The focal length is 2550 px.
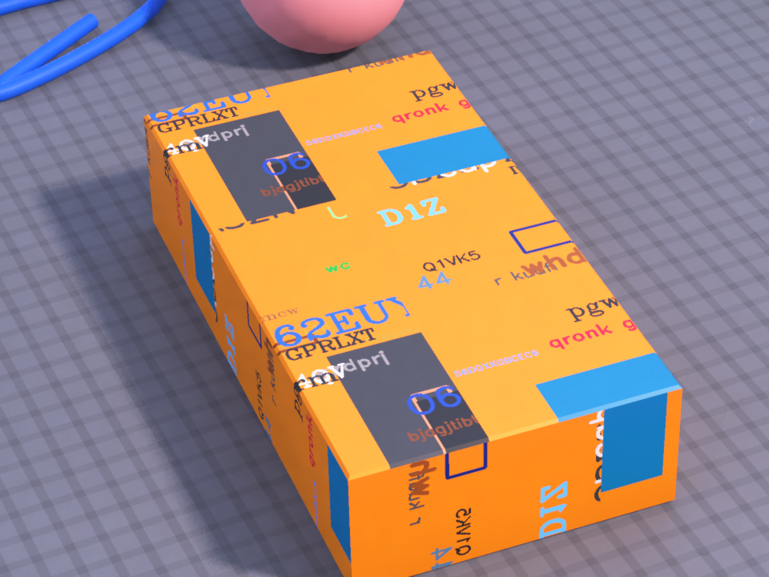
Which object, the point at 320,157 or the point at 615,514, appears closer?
the point at 615,514

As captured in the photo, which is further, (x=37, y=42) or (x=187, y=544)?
(x=37, y=42)

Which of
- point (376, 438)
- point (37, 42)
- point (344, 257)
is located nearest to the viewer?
point (376, 438)

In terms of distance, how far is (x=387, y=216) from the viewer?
2.229 ft

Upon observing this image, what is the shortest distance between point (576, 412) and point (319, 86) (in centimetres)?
15.7

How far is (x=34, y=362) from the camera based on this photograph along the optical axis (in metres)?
0.695

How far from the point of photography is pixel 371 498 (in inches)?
23.82

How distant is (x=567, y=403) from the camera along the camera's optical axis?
0.618 m

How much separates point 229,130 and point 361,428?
133mm

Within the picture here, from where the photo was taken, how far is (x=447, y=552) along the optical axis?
2.054 ft

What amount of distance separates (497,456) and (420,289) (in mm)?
60

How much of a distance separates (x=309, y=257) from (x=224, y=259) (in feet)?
0.073

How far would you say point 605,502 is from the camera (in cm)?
63.6

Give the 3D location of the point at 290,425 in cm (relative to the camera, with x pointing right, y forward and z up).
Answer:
(-2.4, 64.1, -3.4)

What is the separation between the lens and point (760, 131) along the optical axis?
774 mm

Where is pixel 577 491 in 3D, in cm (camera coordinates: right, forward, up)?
(4.8, 63.1, -5.0)

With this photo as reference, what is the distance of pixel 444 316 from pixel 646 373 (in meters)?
0.055

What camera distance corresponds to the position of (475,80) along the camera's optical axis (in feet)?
2.624

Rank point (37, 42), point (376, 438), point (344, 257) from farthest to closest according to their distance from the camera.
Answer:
1. point (37, 42)
2. point (344, 257)
3. point (376, 438)

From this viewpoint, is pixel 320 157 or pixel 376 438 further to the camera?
pixel 320 157

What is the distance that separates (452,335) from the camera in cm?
63.9

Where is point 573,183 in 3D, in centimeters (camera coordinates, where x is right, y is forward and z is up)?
(5.6, 75.5, 3.1)

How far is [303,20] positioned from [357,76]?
57 millimetres
